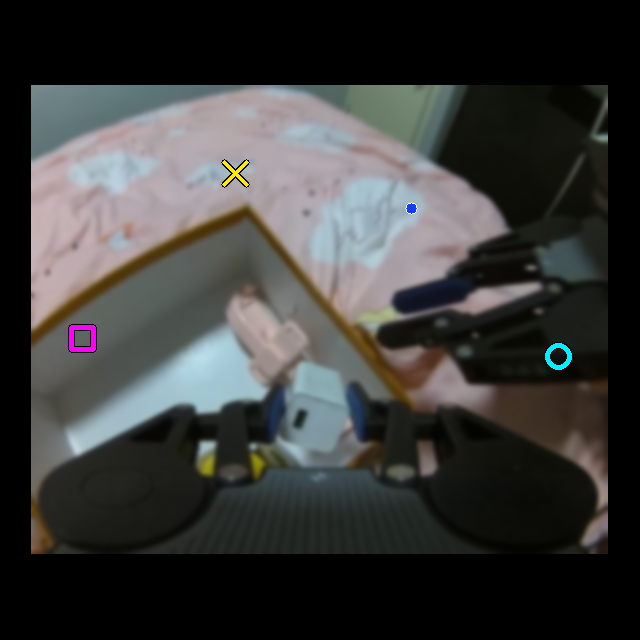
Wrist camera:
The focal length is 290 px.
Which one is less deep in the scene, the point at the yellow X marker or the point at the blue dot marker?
the point at the blue dot marker
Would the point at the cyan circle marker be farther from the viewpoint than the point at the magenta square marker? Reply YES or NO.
NO
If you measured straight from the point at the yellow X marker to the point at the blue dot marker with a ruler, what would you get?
about 356 mm
